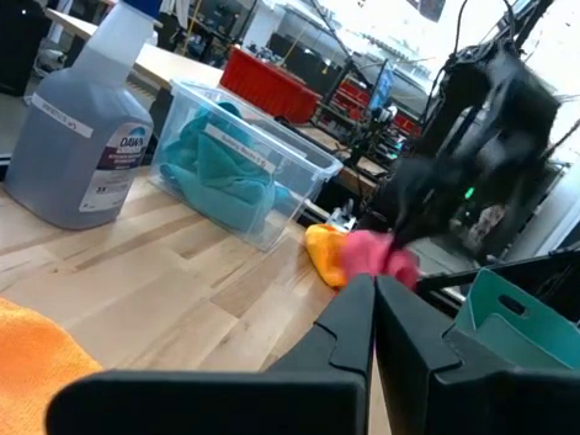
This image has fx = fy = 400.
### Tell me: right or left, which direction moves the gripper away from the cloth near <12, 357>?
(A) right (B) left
A

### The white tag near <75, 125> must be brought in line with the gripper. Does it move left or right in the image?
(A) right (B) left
A

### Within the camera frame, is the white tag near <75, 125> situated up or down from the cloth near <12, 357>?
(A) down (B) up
B

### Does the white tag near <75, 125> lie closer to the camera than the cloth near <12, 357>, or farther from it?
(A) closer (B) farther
B

